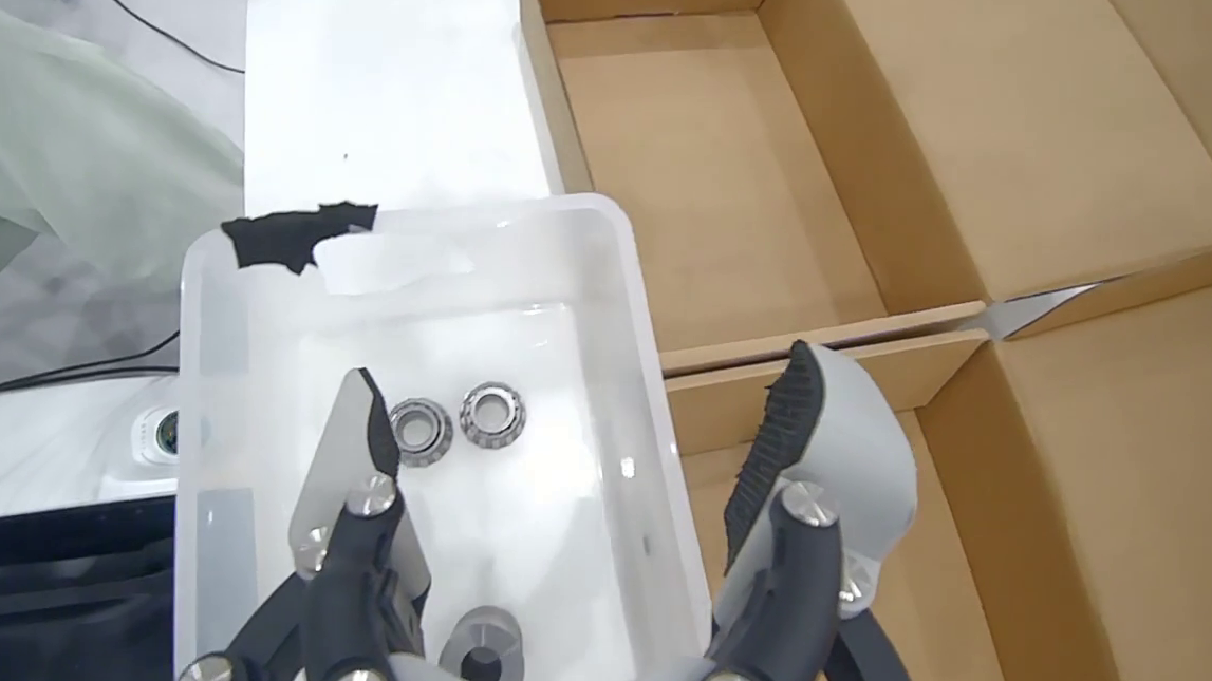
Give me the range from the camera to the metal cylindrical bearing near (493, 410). It's 29.7cm away.
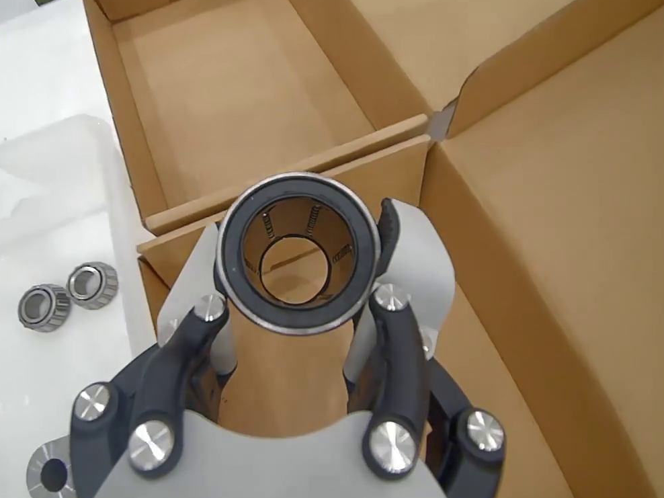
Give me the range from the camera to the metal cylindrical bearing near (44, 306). It's 25.5cm away.
